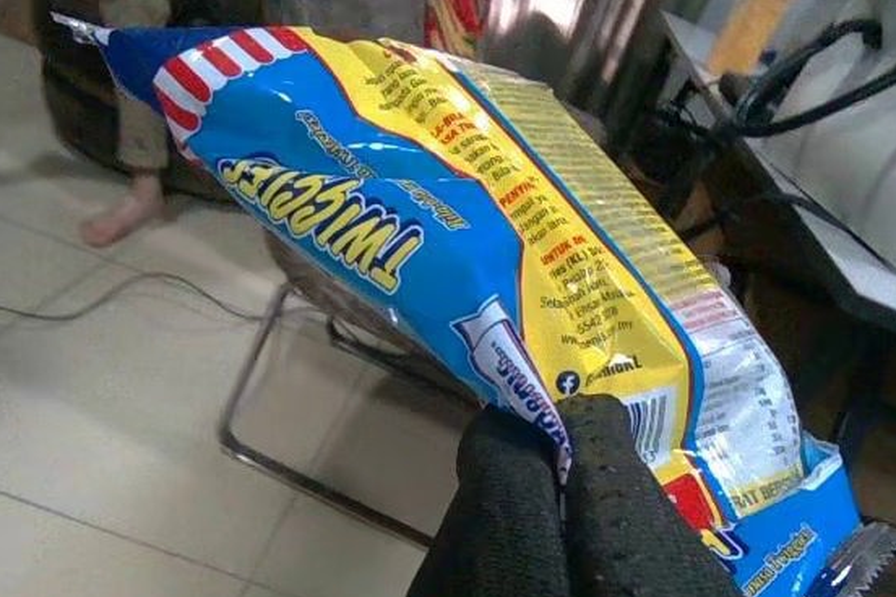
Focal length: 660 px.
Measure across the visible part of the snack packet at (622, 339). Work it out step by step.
Real span ≈ 14.6 cm
Opposite edges: (250, 28), (870, 546)
Span in the image = sqrt((870 - 250)^2 + (546 - 28)^2) = 808 px
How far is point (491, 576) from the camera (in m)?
0.062
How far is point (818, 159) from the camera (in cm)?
61.1
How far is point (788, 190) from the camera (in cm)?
62.3
